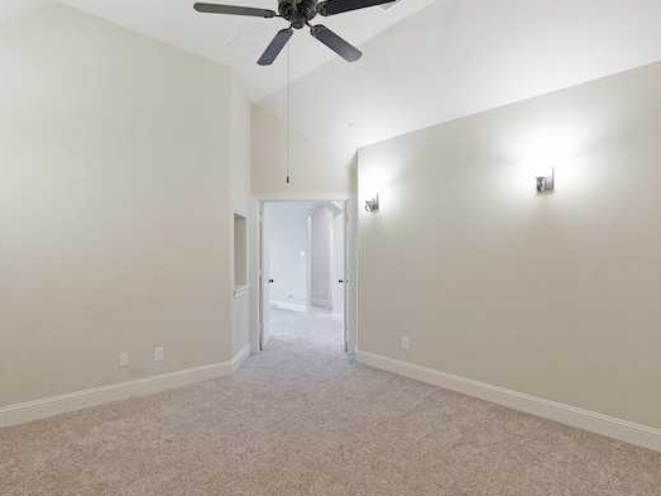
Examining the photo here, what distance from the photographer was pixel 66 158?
311 centimetres

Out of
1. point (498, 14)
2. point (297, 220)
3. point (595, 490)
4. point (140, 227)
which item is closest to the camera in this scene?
point (595, 490)

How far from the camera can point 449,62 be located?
10.9 feet

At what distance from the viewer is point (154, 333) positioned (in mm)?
3623

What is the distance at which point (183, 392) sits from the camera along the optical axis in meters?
3.60

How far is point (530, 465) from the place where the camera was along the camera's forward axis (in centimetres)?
255

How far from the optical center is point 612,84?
2971mm

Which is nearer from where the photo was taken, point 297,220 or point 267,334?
point 267,334

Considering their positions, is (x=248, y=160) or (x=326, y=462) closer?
(x=326, y=462)

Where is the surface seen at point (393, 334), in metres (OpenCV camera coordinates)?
(0.71, 0.99, 4.45)

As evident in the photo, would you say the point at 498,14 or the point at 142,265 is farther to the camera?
the point at 142,265

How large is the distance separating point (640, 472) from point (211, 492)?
261 centimetres

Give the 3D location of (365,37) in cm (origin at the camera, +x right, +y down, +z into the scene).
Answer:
(29, -179, 337)

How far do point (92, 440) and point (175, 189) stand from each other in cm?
227

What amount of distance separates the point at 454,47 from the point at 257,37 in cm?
172

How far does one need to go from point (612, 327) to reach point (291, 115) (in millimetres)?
3844

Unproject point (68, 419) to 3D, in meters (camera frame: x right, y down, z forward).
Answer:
(-2.11, 1.38, 2.95)

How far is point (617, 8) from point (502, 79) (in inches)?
33.2

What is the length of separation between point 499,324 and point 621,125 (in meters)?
1.78

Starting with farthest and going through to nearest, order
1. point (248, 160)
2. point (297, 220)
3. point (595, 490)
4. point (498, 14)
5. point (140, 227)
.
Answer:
point (297, 220), point (248, 160), point (140, 227), point (498, 14), point (595, 490)

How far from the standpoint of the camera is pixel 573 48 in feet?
9.45

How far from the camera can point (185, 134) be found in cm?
383

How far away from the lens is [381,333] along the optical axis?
15.0 ft
